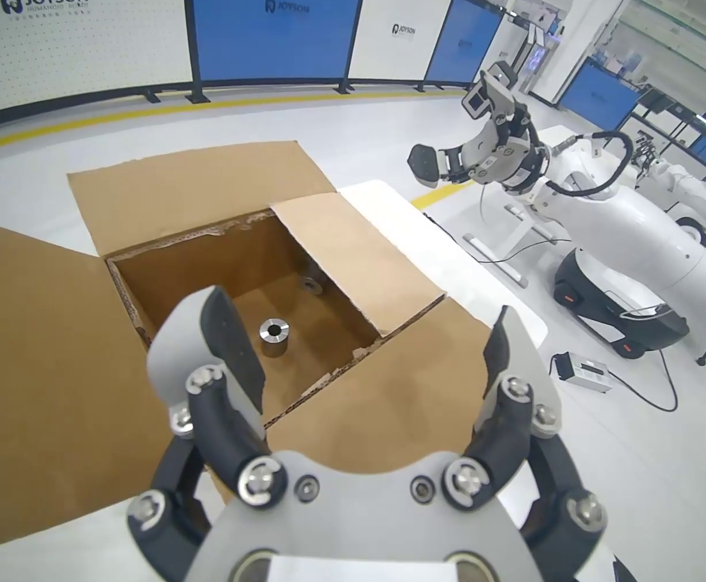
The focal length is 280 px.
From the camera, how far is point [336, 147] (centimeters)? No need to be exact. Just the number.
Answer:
206
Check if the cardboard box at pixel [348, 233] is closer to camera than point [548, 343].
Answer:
yes
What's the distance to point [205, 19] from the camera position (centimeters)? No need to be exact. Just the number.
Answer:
170
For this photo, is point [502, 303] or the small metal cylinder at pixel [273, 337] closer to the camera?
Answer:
small metal cylinder at pixel [273, 337]
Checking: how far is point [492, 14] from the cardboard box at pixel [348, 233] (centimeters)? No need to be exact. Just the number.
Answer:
460
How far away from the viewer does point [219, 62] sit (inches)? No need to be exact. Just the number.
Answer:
76
